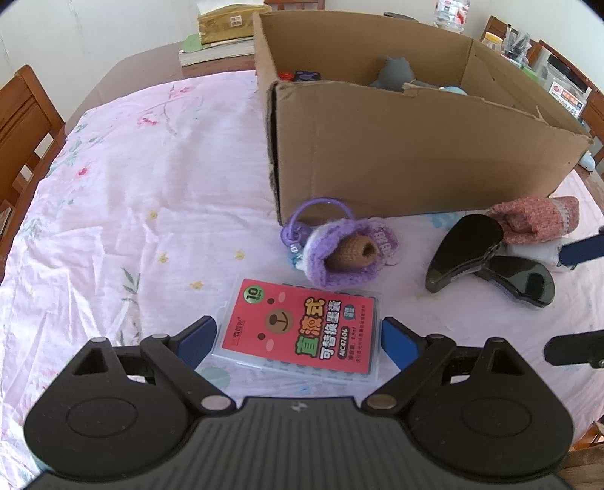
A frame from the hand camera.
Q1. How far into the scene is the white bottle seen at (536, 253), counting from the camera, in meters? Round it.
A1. 0.17 m

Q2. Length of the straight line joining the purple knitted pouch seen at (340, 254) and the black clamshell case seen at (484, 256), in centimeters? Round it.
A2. 11 cm

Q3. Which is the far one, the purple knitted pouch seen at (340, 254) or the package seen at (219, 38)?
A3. the package

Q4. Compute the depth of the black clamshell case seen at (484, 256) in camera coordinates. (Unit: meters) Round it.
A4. 0.16 m

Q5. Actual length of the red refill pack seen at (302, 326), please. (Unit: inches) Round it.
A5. 3 in

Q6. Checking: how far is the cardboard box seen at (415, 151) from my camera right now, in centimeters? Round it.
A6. 14 cm

